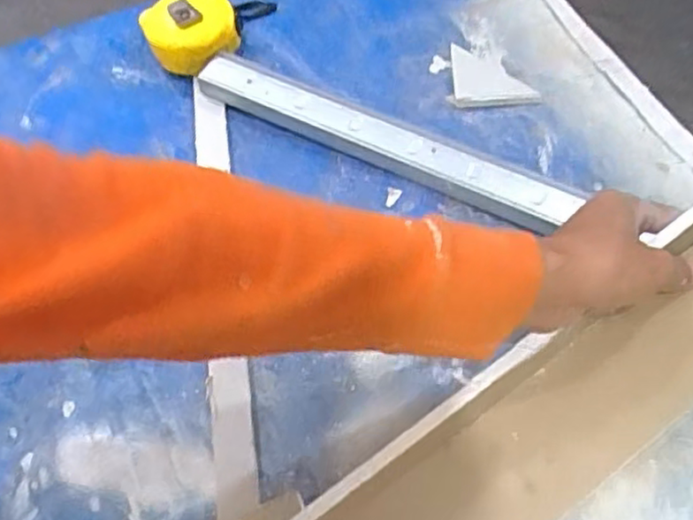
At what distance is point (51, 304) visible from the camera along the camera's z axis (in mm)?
264

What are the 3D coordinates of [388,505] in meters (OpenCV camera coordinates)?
(0.024, 0.138, 0.377)

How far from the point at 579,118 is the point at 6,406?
48.7 cm

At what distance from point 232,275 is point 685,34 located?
50.0 centimetres

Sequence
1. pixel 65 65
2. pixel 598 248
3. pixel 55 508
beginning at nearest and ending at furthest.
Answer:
pixel 598 248, pixel 55 508, pixel 65 65

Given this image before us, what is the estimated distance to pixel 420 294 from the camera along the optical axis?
334 mm

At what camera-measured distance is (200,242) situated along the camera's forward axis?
285 mm

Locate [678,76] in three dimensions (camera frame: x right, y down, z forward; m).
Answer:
(0.288, -0.159, 0.568)

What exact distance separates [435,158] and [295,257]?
239mm

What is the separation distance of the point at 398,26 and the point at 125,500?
0.45 meters

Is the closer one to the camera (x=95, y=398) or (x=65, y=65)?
(x=95, y=398)

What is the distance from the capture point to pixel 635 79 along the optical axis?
0.57 metres

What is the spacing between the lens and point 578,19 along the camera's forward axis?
59.2cm

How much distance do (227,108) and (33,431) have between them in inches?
11.40

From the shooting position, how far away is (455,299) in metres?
0.34

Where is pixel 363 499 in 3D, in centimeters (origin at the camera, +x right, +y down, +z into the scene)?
(1.0, 13.5, 37.8)

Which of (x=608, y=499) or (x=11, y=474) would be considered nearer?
(x=608, y=499)

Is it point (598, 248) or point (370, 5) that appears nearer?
point (598, 248)

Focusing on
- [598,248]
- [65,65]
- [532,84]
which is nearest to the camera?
[598,248]

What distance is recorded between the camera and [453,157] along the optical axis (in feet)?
1.67

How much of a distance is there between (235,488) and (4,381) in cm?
18.8

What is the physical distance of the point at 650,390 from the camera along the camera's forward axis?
389 mm

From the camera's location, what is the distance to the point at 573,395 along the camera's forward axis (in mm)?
396
